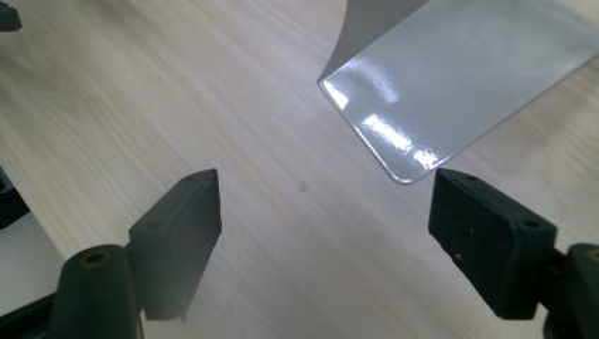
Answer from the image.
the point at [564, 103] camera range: 166 millimetres
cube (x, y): not visible
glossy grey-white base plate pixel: [452, 91]
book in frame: no
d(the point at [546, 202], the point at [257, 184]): 159 millimetres
